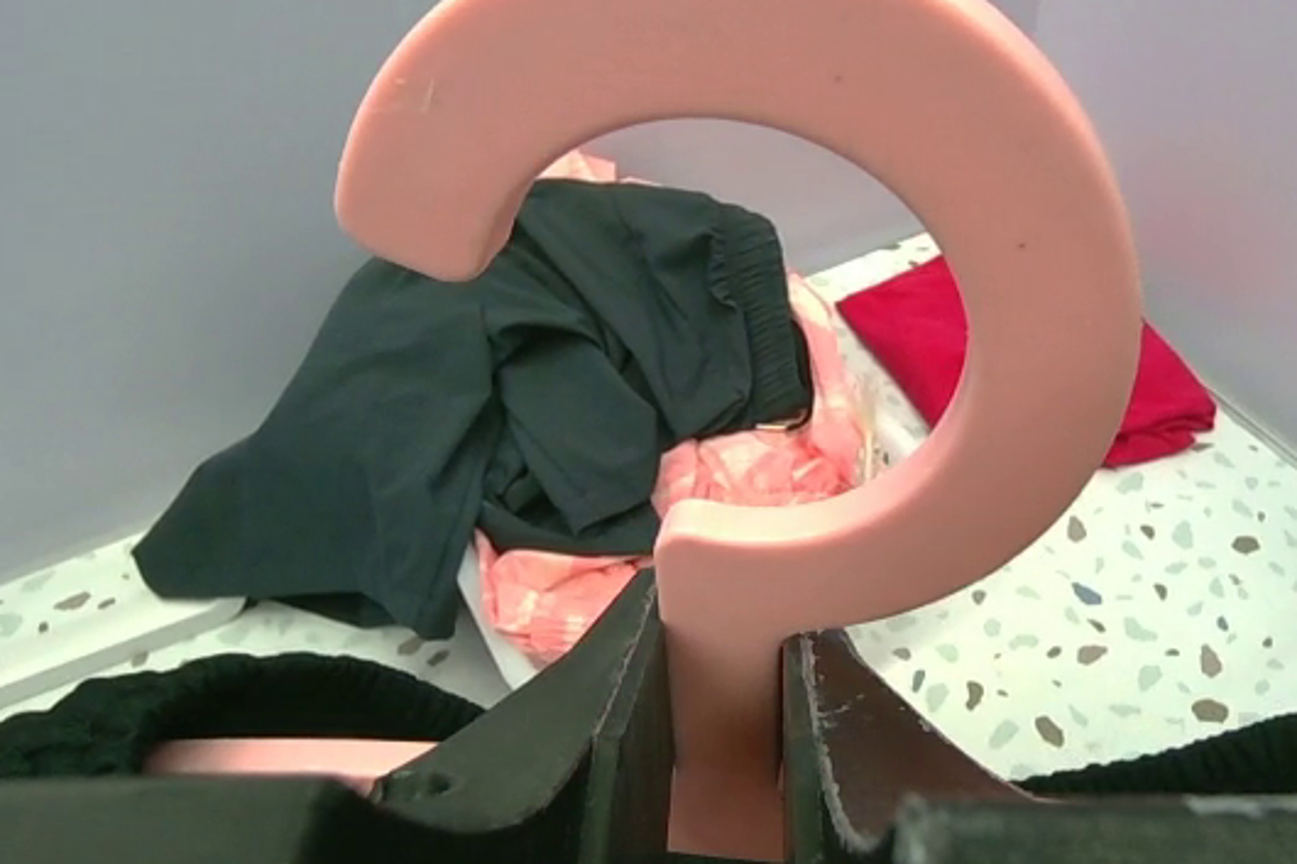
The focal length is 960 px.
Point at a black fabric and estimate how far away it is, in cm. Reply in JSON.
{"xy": [510, 402], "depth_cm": 57.8}
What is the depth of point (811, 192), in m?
0.825
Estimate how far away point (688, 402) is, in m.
0.603
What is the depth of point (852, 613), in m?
0.112
